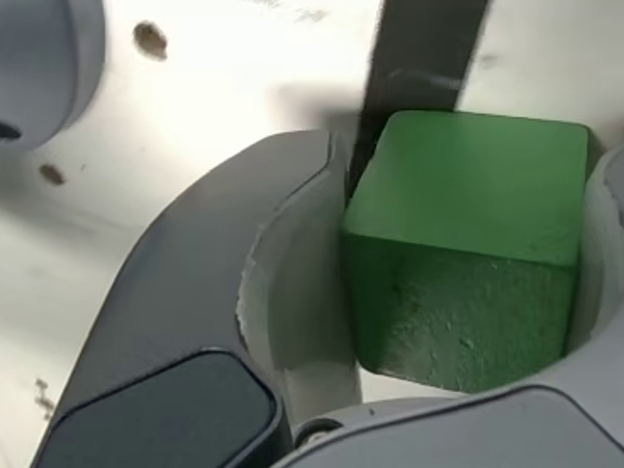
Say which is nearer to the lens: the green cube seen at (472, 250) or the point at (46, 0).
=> green cube seen at (472, 250)
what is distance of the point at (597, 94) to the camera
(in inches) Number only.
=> 4.8
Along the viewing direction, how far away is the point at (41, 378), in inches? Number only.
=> 12.4
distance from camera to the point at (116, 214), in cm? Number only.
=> 20.5
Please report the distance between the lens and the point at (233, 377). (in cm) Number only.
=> 7.2
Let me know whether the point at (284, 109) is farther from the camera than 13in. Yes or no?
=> No.
